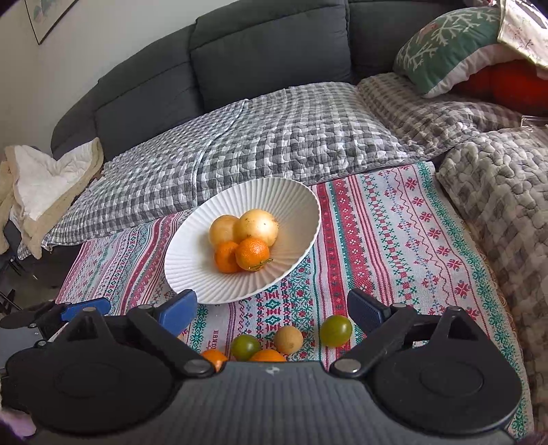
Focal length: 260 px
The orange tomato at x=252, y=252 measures 3.8 cm across.
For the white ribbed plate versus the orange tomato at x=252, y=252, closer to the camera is the orange tomato.
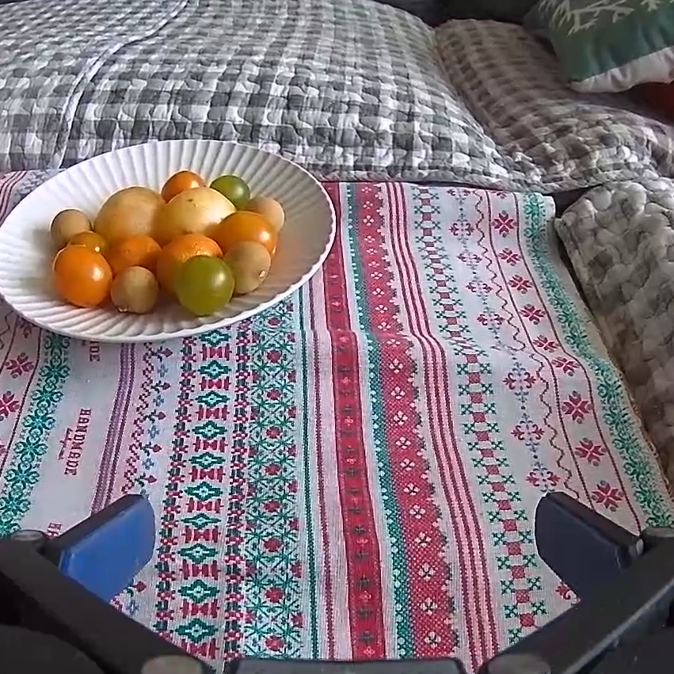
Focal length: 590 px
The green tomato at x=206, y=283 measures 3.0 cm across.
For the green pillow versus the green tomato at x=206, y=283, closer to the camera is the green tomato.
